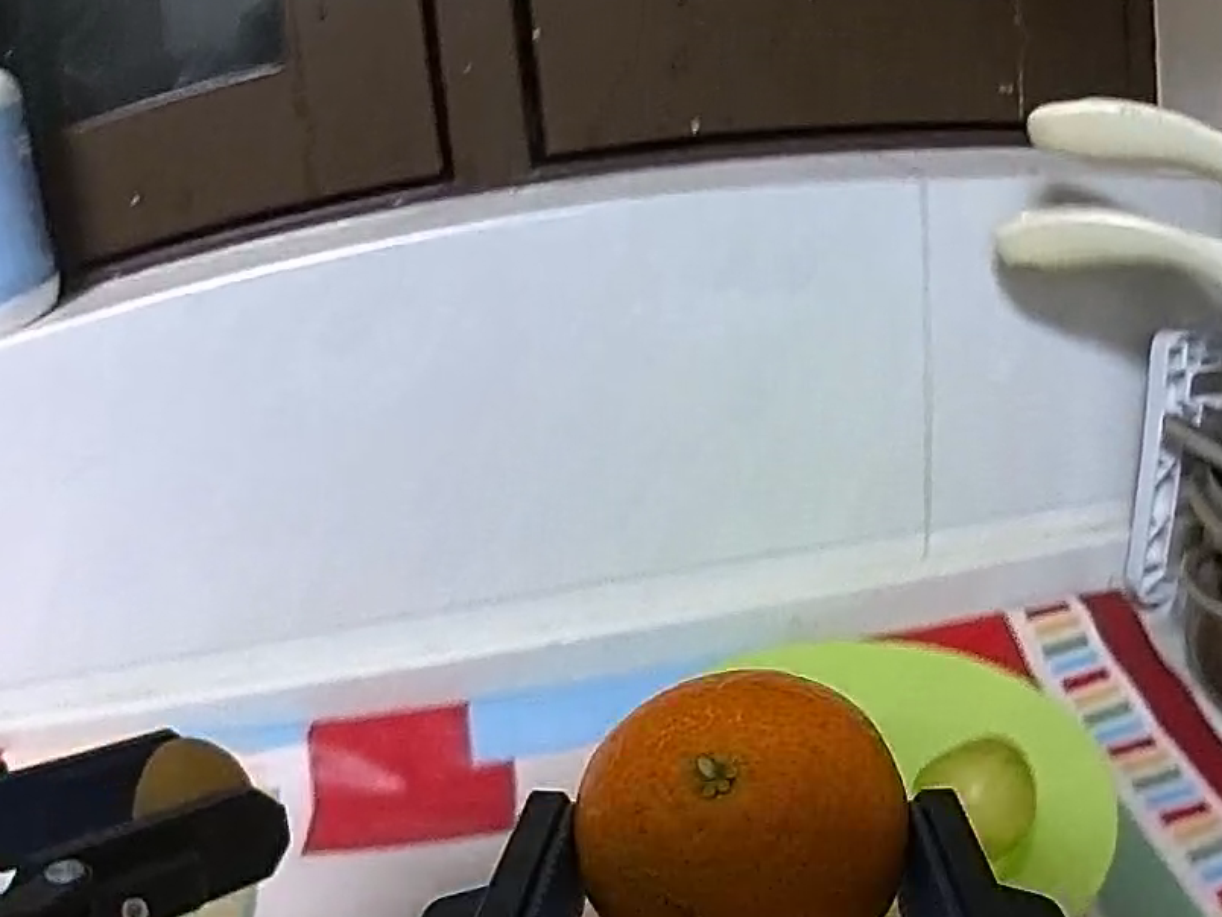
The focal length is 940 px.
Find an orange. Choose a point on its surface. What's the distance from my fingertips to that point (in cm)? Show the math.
Where the fingertips would meet: pixel (748, 818), depth ≈ 12.9 cm
Orange: pixel (739, 815), depth ≈ 10.1 cm
Ahead = object depth - fingertip depth = 10.1 - 12.9 = -2.8 cm
Right of the fingertips ≈ -0.1 cm
Down from the fingertips ≈ -0.8 cm
Total distance = √(ahead² + right² + down²) = √((-2.8)² + (-0.1)² + (-0.8)²) = 2.9 cm
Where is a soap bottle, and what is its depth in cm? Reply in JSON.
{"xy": [12, 286], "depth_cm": 34.1}
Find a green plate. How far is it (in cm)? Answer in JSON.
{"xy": [933, 698], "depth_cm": 44.1}
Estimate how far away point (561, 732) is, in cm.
45.0
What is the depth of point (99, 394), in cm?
36.5
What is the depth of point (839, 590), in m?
0.483
